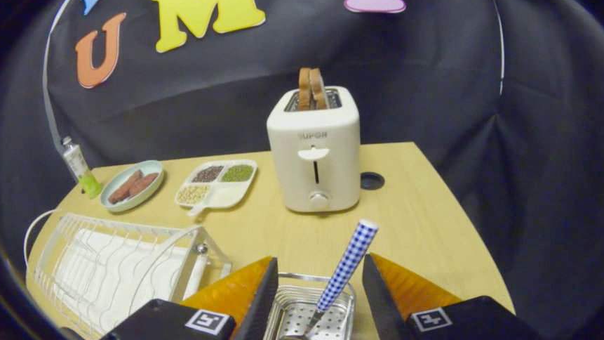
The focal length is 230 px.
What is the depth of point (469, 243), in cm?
24.9
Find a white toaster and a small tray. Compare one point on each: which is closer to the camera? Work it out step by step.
White toaster: pixel (316, 135), depth ≈ 26.0 cm
Small tray: pixel (225, 192), depth ≈ 39.0 cm
Depths: 26.0 < 39.0
Answer: white toaster
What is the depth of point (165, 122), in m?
0.555
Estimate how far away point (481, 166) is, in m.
0.646
